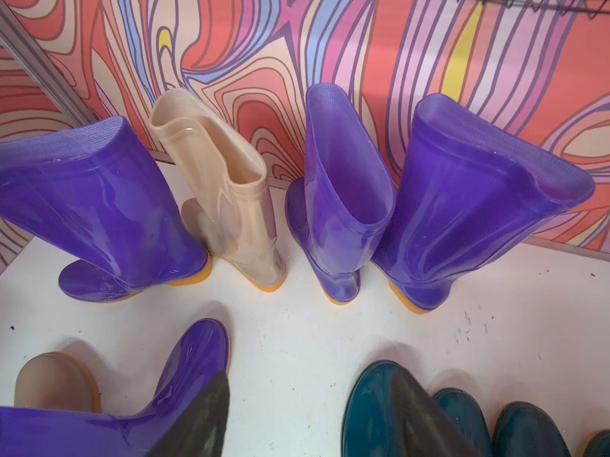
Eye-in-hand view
Q: whats the distance gripper tips -> the purple boot at (483,187)
Report lengths in cm.
A: 23.1 centimetres
Q: Which direction along each gripper axis, and how far, to get the fingertips on the dark teal rain boot at (528,442) (cm)?
A: Right: 24.5 centimetres, down: 24.6 centimetres and forward: 11.2 centimetres
